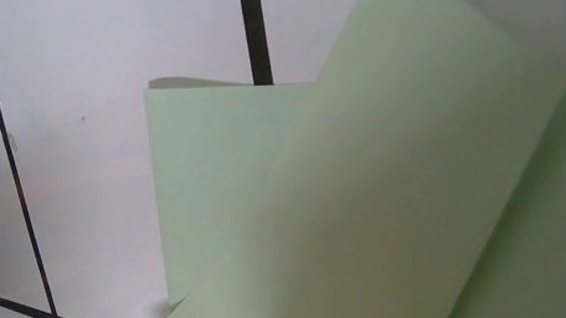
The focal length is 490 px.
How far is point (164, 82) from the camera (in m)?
0.091
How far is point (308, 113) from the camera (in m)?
0.072
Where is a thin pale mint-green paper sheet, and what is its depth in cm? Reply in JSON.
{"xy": [333, 292], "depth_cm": 7.8}
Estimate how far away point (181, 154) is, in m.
0.093
